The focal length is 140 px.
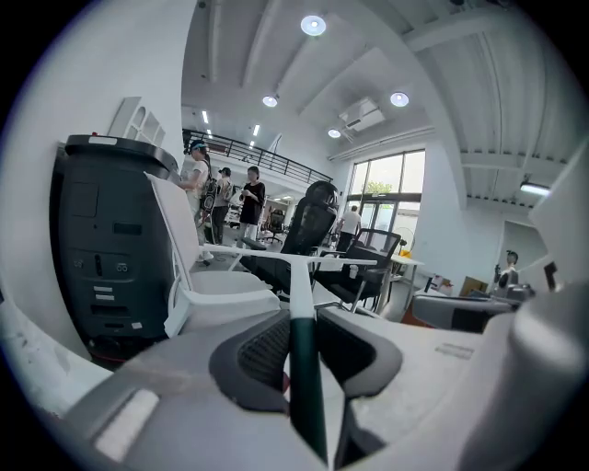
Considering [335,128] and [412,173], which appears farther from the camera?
[335,128]

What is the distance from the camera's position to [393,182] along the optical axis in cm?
390.4

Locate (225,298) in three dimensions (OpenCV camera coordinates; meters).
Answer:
(-0.213, 0.181, 0.372)

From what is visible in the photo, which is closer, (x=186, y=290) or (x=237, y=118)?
(x=186, y=290)

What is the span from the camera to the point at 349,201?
17.672 ft

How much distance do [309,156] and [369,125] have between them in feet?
8.653

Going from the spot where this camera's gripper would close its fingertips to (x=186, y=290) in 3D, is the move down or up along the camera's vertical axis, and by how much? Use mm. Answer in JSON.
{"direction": "down", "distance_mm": 98}

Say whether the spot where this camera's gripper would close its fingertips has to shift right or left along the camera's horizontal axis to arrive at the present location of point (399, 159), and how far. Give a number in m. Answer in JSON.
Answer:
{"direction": "right", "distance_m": 3.488}

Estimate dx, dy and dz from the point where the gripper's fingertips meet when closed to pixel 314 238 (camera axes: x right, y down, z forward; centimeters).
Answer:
(11.7, -5.2, 86.7)

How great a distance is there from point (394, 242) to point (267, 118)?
5936 millimetres

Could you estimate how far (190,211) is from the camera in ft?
2.005

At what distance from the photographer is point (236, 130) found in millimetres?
4294

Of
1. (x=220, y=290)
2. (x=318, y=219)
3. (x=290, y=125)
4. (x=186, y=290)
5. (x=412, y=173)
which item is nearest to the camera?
(x=186, y=290)

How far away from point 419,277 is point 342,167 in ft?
16.270

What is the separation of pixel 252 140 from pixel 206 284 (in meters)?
5.832

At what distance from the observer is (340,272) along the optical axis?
1315mm

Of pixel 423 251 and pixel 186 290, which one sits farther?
pixel 423 251

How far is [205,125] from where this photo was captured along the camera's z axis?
3814 millimetres

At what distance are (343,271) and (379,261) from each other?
0.355 metres

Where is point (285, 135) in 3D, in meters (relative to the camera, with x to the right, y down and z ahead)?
(-0.437, -4.105, 4.774)

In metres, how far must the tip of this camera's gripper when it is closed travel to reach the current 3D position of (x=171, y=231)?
0.386

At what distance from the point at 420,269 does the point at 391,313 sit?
2292 millimetres

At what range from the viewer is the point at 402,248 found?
3389 millimetres

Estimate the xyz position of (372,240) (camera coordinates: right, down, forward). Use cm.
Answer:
(74.1, 2.0, 126.5)

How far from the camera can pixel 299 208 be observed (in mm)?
789

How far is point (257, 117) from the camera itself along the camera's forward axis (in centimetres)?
413.1

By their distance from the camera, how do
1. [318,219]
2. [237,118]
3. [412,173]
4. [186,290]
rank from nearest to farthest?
[186,290], [318,219], [412,173], [237,118]
